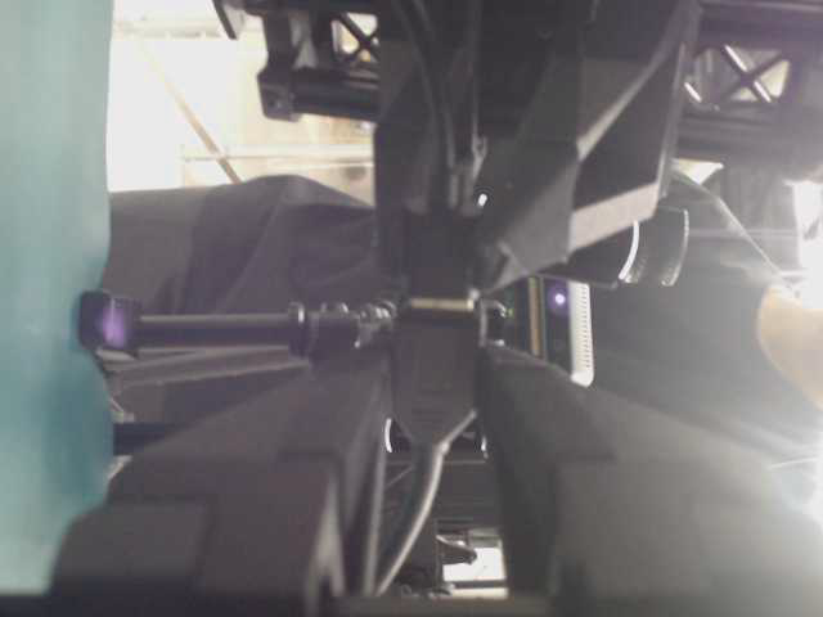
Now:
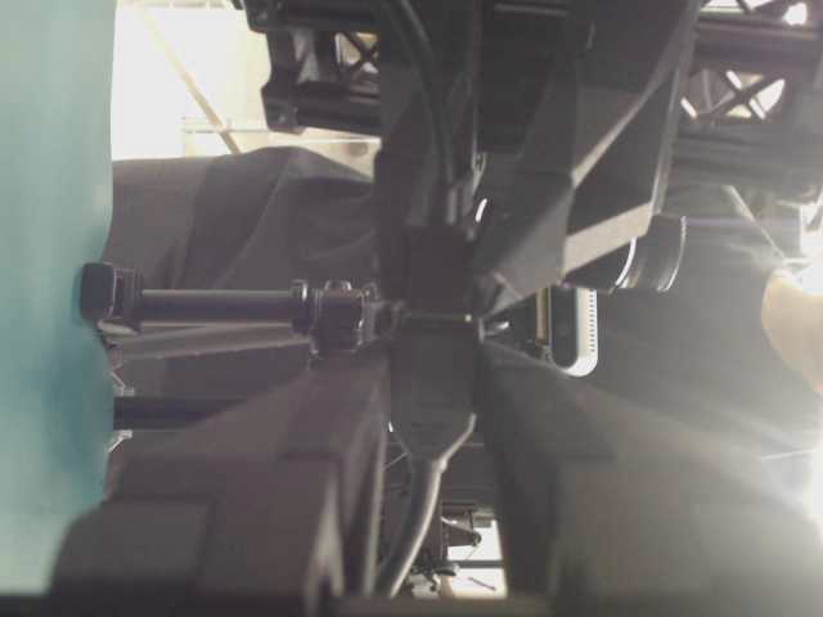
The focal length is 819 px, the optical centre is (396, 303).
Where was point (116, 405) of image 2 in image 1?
[116, 431]
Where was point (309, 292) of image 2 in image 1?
[306, 314]
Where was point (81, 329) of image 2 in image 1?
[80, 357]
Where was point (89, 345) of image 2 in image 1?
[88, 372]
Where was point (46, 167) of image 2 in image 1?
[42, 197]
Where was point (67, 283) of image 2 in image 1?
[65, 311]
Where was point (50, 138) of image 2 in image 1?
[46, 168]
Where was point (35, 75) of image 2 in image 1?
[29, 106]
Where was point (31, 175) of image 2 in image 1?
[27, 205]
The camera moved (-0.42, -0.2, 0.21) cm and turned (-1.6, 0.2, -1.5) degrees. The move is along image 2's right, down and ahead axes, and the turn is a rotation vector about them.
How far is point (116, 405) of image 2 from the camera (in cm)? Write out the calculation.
Same point in image 1: (116, 431)
Lens distortion: small
Without the rotation = (116, 431) rotated by (1.6, -0.2, 1.5) degrees = (111, 400)
Disparity in x = 111 - 116 = -5 px, too small to triangulate
Depth ≈ 54.3 cm
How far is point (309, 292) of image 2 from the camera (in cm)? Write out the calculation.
Same point in image 1: (306, 314)
Lens distortion: small
Without the rotation = (306, 314) rotated by (1.6, -0.2, 1.5) degrees = (303, 289)
Disparity in x = 303 - 309 = -6 px, too small to triangulate
Depth ≈ 58.9 cm
